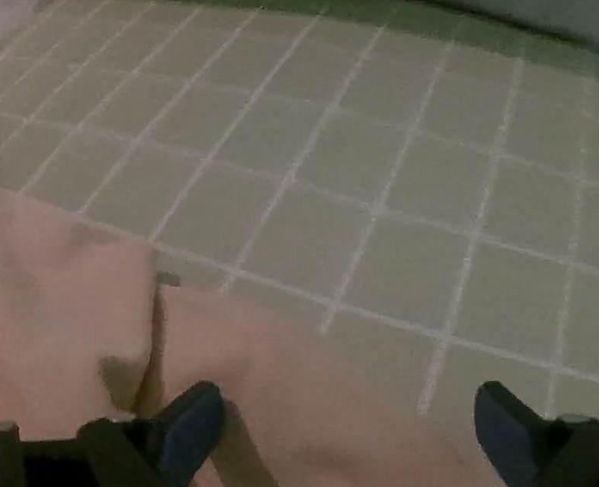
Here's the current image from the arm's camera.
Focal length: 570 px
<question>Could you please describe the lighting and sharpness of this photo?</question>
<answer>The photo is dimly lit and somewhat soft and grainy.</answer>
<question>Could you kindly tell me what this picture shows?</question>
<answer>It shows a close view of a pinkish piece of cloth lying on a greenish-grey surface with pale grid lines, with two dark gripper fingers at the bottom edge.</answer>
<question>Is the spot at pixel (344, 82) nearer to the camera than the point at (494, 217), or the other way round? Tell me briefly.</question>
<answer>The point at (494, 217).</answer>
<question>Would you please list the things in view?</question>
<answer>In view are a pinkish fabric, a greenish-grey surface with a pale grid pattern, and the dark tips of a gripper.</answer>
